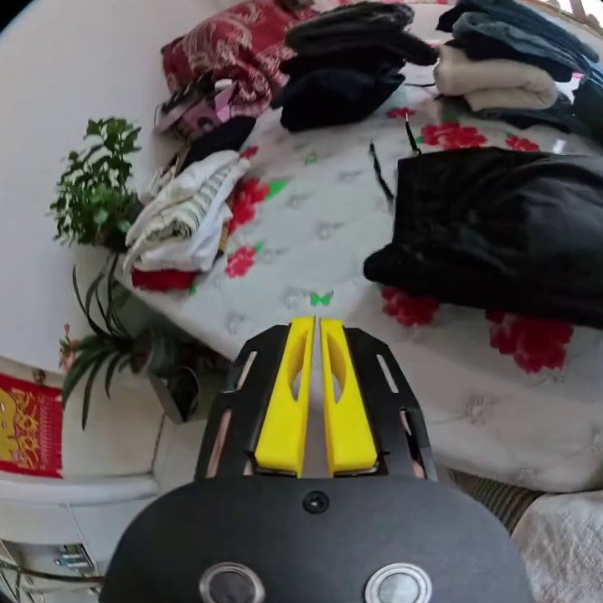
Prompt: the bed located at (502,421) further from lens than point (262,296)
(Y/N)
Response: N

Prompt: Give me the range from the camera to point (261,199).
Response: 526 mm

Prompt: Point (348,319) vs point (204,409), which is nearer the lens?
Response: Point (348,319)

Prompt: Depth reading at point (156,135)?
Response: 911 mm

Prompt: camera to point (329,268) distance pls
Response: 365 mm

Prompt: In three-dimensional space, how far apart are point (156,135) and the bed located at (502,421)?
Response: 1569 mm

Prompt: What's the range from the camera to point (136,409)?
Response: 1304 mm

